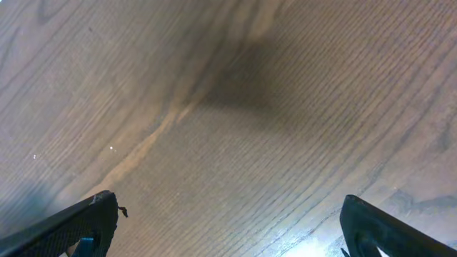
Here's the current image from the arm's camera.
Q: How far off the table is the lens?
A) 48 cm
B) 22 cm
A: B
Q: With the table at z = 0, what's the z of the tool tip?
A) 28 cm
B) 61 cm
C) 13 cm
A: C
